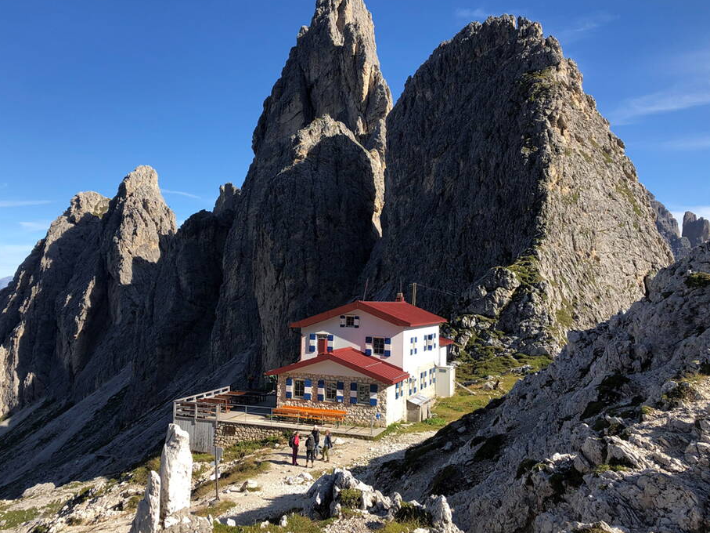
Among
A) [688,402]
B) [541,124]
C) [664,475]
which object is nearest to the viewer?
[664,475]

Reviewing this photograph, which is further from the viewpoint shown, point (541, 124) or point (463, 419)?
point (541, 124)

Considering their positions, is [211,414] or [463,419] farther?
[211,414]

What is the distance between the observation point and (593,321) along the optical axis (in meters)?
64.6

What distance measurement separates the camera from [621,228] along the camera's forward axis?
80517 millimetres

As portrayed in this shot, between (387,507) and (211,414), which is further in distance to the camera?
(211,414)

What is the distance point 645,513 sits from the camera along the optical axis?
13473 millimetres

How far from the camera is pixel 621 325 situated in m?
24.8

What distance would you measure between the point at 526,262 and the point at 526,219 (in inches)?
373

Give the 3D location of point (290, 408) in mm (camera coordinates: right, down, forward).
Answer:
(-4450, 9681, 36185)

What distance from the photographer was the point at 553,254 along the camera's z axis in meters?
68.5

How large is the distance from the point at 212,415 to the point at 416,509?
24.4 meters

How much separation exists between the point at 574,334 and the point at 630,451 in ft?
43.7

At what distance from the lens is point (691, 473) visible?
13782 millimetres

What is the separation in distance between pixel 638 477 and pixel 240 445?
2631 centimetres

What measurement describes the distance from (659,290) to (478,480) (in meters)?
10.9

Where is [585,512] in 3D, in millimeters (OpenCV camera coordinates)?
(5973, 6379, 14301)

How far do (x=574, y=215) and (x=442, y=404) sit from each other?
140ft

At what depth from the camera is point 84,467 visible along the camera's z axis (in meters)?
74.4

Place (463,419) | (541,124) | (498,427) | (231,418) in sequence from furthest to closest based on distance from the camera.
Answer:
(541,124) → (231,418) → (463,419) → (498,427)

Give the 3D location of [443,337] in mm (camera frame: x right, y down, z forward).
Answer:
(8681, 7026, 53516)

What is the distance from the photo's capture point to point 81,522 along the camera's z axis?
28.5 m

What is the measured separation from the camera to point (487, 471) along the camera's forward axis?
70.0ft
